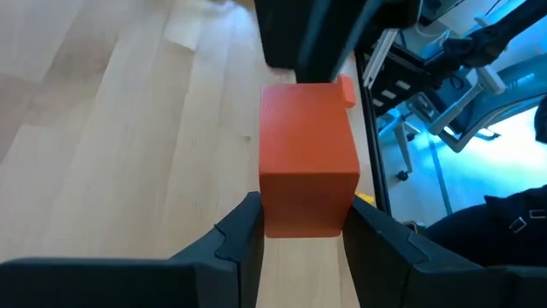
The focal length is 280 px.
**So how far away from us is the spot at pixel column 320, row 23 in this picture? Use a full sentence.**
The spot at pixel column 320, row 23 is at a depth of 9.5 cm.

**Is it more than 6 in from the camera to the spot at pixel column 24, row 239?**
Yes.

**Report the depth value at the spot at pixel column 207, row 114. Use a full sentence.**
The camera is separated from the spot at pixel column 207, row 114 by 37.6 cm.

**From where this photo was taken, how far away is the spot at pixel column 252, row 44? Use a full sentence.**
In this image, the depth of the spot at pixel column 252, row 44 is roughly 47.6 cm.

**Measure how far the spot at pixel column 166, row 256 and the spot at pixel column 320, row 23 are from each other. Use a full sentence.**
The direct distance between the spot at pixel column 166, row 256 and the spot at pixel column 320, row 23 works out to 27.1 cm.

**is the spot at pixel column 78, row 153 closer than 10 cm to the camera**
No.

